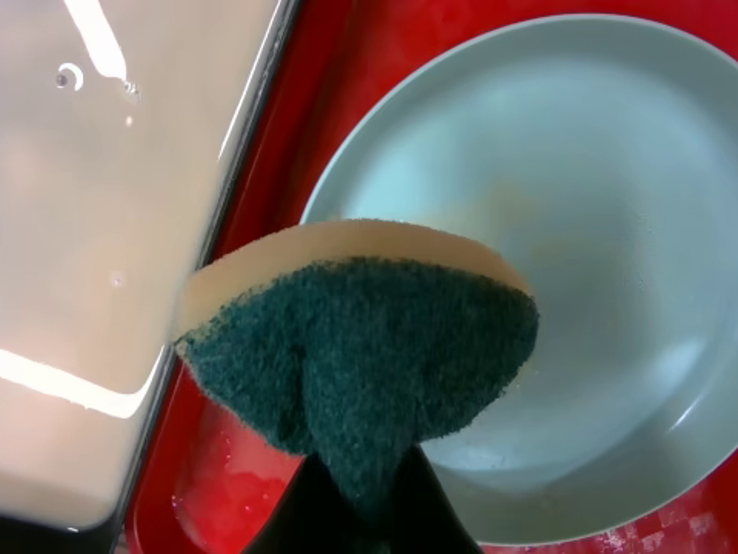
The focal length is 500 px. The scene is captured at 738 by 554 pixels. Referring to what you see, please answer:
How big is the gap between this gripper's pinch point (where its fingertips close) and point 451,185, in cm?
10.4

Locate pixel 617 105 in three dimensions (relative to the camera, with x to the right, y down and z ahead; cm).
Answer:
(8.2, -5.7, 16.5)

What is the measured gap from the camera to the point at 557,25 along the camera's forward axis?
0.487ft

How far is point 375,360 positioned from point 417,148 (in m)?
0.107

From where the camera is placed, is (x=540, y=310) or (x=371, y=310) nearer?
(x=371, y=310)

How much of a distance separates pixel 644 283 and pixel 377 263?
15.1cm

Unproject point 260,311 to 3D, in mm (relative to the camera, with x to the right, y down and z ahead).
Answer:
(-16, 5, 75)

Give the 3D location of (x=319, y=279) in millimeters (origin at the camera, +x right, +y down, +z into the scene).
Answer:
(-7, 0, 74)

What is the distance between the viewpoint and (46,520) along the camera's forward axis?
187 millimetres

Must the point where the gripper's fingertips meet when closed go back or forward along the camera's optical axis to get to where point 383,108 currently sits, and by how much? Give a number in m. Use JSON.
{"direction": "forward", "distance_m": 0.058}

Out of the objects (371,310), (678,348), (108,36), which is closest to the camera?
(371,310)

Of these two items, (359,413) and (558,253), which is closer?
(359,413)

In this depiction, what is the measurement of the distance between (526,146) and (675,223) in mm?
63

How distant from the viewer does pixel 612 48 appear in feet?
0.507

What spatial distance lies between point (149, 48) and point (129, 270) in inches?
2.78

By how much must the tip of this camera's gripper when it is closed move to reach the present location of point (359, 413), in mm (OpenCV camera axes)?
(0, -13, -18)

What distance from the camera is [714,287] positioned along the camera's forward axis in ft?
0.616

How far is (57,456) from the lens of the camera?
0.596 feet

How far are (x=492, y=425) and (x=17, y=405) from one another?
0.573 ft

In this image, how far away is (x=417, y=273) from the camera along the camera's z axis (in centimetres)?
7.6

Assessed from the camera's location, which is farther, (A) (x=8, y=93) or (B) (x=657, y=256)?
(B) (x=657, y=256)

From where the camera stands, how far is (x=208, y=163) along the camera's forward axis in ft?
0.528

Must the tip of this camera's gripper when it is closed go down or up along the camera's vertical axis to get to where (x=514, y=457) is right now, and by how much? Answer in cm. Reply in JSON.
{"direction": "down", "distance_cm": 3.8}

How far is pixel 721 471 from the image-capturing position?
8.47 inches

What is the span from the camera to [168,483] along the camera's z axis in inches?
7.58

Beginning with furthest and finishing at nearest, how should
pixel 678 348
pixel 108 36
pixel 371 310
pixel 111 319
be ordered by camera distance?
pixel 678 348, pixel 111 319, pixel 108 36, pixel 371 310

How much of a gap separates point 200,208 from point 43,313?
0.066 meters
